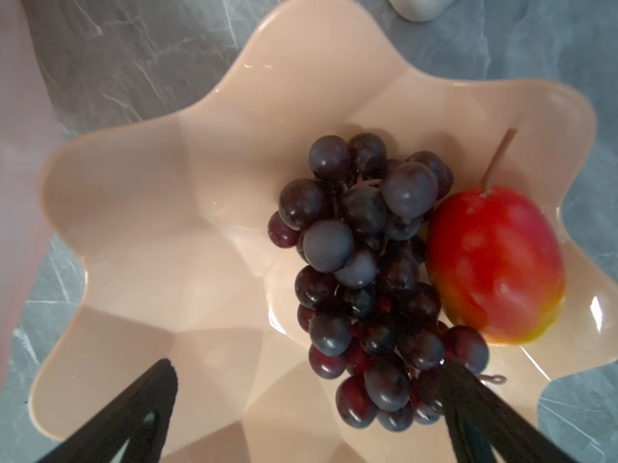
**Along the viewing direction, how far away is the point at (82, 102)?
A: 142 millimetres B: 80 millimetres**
A: 142 millimetres

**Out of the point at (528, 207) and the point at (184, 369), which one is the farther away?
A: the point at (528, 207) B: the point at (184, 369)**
B: the point at (184, 369)

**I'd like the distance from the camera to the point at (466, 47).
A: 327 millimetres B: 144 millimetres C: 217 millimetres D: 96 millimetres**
B: 144 millimetres

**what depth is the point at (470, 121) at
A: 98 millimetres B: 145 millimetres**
A: 98 millimetres

